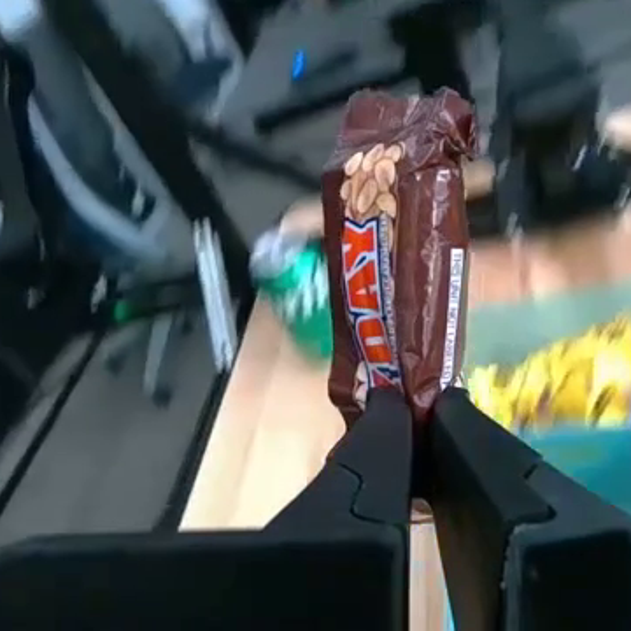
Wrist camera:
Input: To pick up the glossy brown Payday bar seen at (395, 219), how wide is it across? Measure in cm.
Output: Approximately 2.7 centimeters
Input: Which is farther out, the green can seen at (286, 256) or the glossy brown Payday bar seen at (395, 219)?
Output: The green can
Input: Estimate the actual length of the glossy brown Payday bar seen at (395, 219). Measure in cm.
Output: Approximately 5.9 centimeters
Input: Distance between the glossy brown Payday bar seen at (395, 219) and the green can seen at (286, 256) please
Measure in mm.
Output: Approximately 386 millimeters
